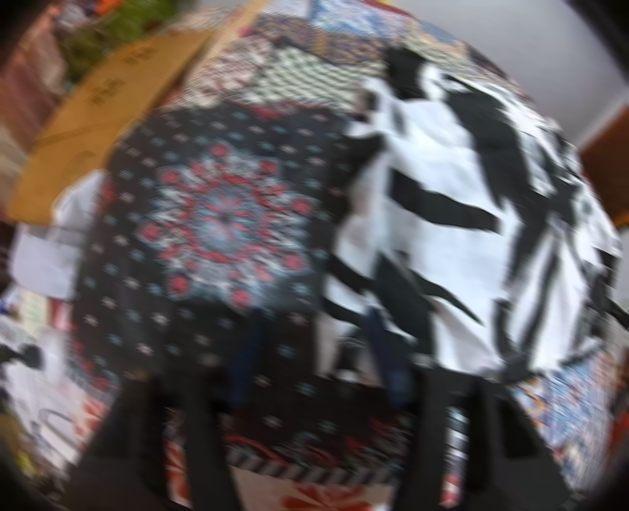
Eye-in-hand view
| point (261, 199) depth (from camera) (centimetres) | 14.4 |
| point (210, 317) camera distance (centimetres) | 11.7 |
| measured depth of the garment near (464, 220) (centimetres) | 12.5 |
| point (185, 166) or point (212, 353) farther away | point (185, 166) |
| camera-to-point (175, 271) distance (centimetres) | 11.9 |
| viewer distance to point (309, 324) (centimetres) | 12.4 |
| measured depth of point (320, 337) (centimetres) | 12.0 |
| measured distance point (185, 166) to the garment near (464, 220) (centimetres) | 18.0 |
